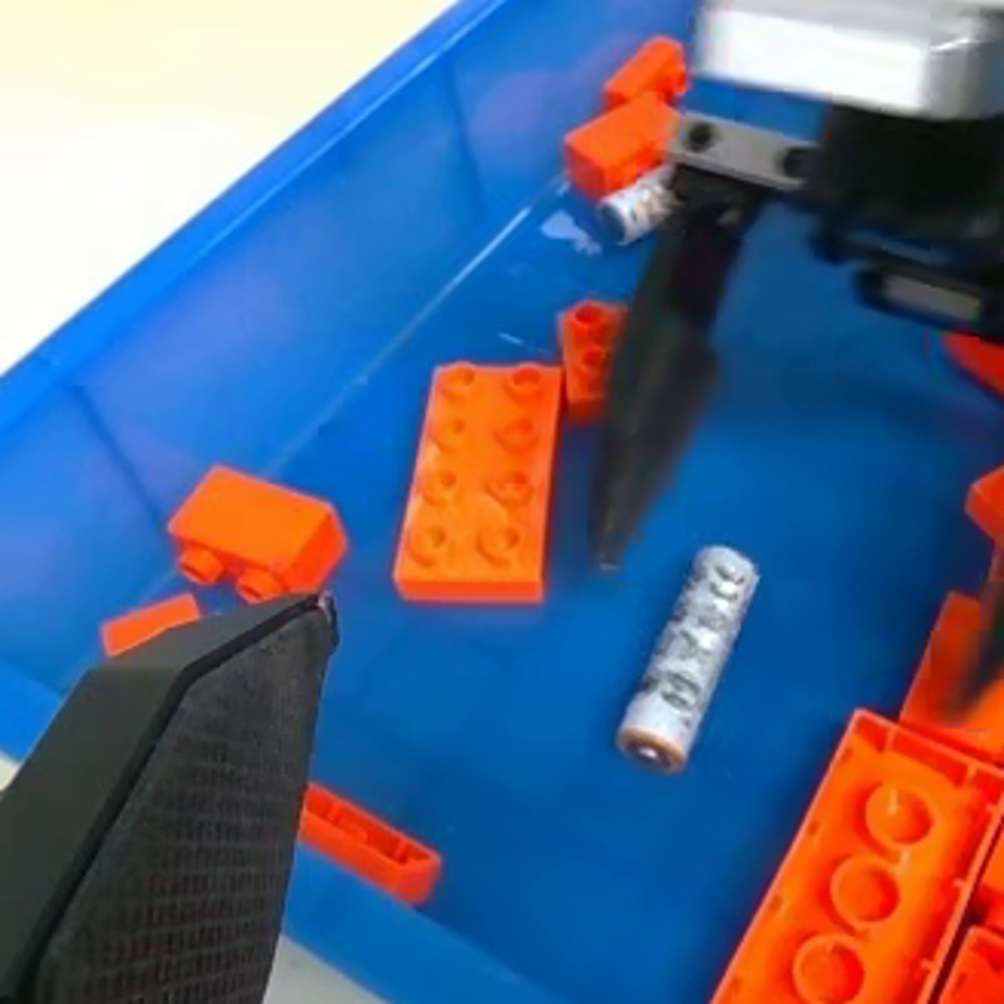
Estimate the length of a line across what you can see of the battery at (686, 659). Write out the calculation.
True span ~ 4.5 cm
Opposite edges: (645, 762), (731, 549)
Span in pixels = sqrt((731 - 645)**2 + (762 - 549)**2) = 230 px
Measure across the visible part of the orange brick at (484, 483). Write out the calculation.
True span ~ 2.8 cm
Opposite edges: (416, 478), (550, 489)
Span in pixels = sqrt((550 - 416)**2 + (489 - 478)**2) = 134 px
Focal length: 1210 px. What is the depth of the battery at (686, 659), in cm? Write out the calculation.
Depth = focal length * true span / span in pixels = 1210 * 4.5 / 230 = 23.7 cm
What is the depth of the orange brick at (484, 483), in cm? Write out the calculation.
Depth = focal length * true span / span in pixels = 1210 * 2.8 / 134 = 25.3 cm
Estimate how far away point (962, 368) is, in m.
0.280
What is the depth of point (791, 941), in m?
0.195
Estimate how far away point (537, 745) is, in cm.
22.8
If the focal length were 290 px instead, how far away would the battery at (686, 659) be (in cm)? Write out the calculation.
Depth = focal length * true span / span in pixels = 290 * 4.5 / 230 = 5.7 cm
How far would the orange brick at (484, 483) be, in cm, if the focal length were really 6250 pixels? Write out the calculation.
Depth = focal length * true span / span in pixels = 6250 * 2.8 / 134 = 130.6 cm
